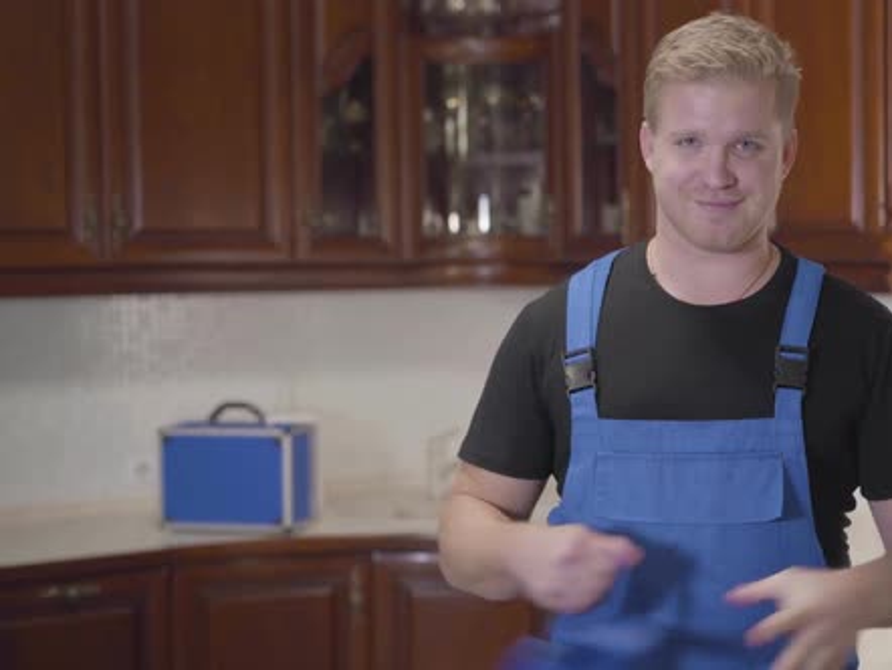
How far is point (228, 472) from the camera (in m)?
3.41
